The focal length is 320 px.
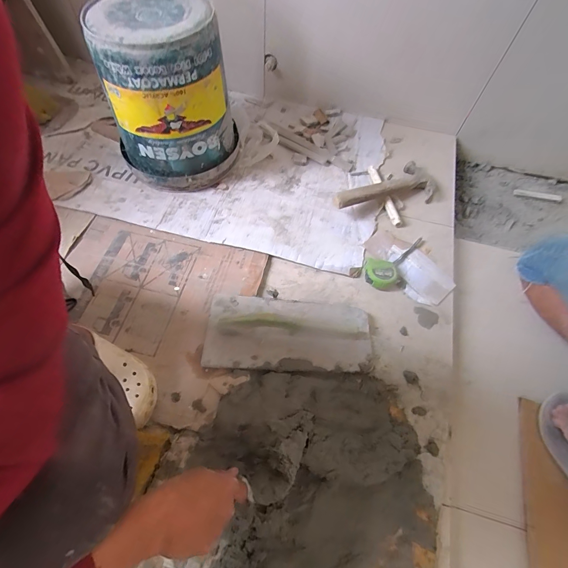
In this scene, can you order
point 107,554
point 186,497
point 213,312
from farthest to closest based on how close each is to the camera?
1. point 213,312
2. point 186,497
3. point 107,554

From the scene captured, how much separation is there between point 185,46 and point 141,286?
0.46 m

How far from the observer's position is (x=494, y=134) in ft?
3.26

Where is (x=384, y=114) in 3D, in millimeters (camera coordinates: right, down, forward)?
(288, -486, 951)

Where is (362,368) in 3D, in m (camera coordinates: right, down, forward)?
(0.142, 0.155, 0.594)

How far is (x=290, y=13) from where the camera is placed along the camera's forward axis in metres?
0.75

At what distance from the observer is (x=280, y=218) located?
2.585 ft

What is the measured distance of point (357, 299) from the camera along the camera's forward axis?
703mm

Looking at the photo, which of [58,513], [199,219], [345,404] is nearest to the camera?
[58,513]

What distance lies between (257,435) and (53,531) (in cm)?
30.9

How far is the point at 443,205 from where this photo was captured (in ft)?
2.79

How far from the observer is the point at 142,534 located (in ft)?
1.05

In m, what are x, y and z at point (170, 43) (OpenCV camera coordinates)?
(-0.201, -0.422, 0.562)

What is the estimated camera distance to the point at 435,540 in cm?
49.2

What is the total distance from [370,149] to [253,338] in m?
0.66

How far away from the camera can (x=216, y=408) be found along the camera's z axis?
54.8 cm

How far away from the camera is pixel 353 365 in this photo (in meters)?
0.60

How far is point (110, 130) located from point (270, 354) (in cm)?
81.0

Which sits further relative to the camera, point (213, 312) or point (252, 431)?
point (213, 312)

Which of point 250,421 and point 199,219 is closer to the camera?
point 250,421

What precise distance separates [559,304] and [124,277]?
881 mm

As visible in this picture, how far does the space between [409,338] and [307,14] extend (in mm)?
738
